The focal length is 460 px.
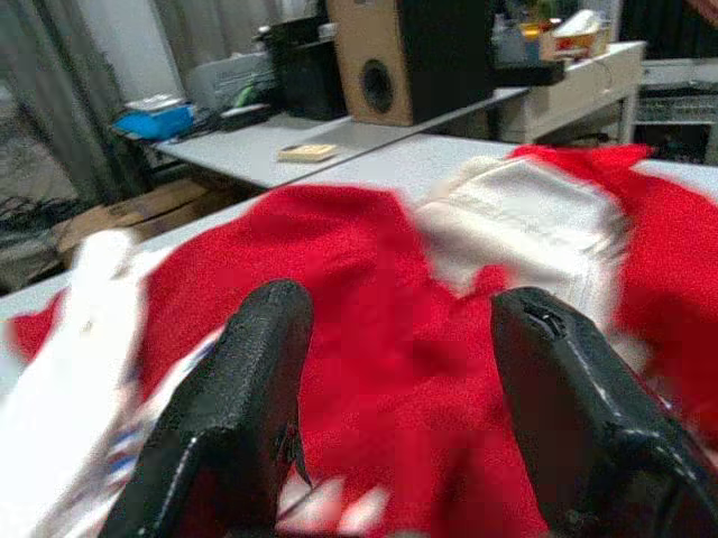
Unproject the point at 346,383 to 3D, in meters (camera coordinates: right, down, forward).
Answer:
(-0.006, 0.050, 0.206)

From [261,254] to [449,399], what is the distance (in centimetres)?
17.9

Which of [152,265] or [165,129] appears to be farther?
[165,129]

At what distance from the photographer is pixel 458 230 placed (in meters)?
0.311

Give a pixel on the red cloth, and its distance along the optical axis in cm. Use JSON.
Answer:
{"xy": [370, 257], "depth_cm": 27.6}

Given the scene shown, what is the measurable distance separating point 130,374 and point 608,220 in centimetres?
33.8

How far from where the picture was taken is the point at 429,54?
89.0cm

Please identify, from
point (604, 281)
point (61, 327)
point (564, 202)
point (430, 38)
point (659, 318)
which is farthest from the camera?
point (430, 38)

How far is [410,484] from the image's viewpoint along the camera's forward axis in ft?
0.429

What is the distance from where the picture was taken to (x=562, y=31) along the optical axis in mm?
1217

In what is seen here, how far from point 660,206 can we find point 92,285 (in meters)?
0.440

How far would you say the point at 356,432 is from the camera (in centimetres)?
15.7

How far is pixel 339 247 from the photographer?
0.284 meters

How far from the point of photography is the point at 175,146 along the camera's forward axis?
1.196 metres

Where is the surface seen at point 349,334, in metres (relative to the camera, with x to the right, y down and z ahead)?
(-0.006, 0.032, 0.236)

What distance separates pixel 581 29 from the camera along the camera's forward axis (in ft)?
3.932

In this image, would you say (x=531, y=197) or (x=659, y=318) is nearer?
(x=659, y=318)

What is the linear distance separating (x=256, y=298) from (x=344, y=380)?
130 millimetres
